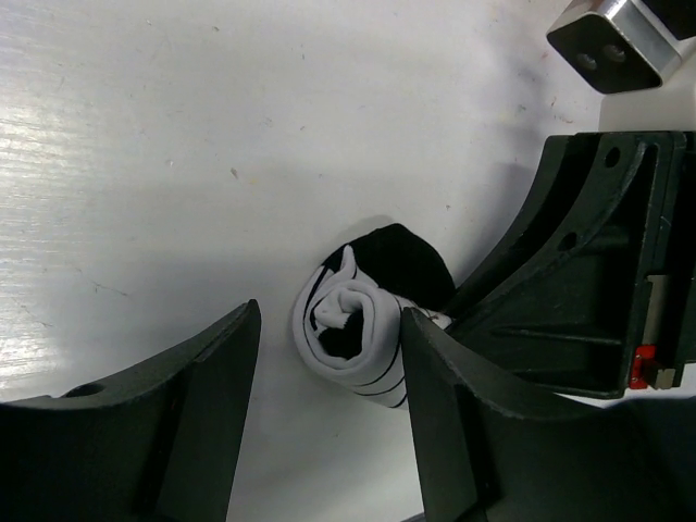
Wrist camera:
From the look of it, point x=189, y=372 is 86 millimeters from the camera.
Comparing how far point x=240, y=225 and point x=484, y=163 are from the camera, the nearer is point x=240, y=225.
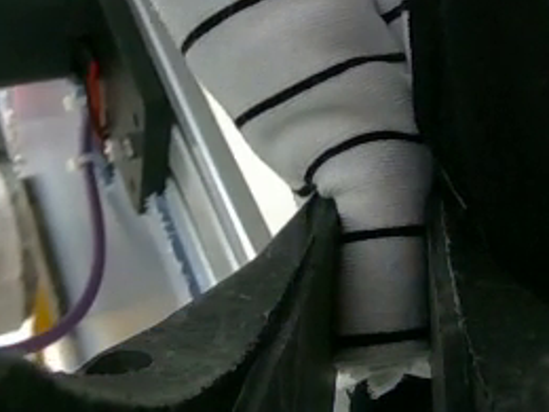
From the look of it, point x=136, y=153 is 319 millimeters from the camera.
Comparing how far point x=243, y=208 and point x=374, y=85 are from the camera, the nearer is point x=374, y=85.
